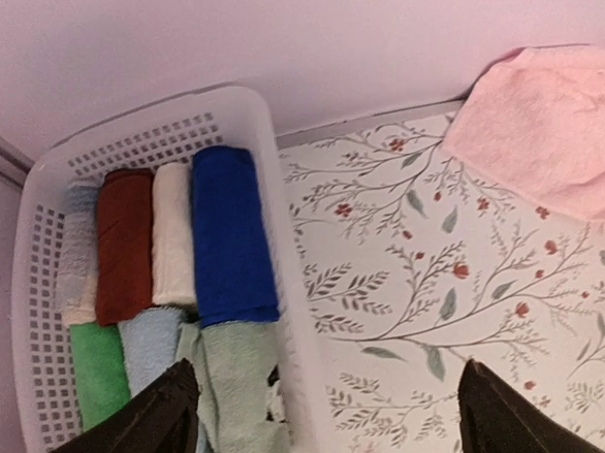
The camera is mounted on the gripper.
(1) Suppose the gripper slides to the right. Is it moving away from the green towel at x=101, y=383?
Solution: yes
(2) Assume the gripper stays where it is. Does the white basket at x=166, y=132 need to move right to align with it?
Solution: yes
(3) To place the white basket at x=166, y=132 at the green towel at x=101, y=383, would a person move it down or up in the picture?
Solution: down
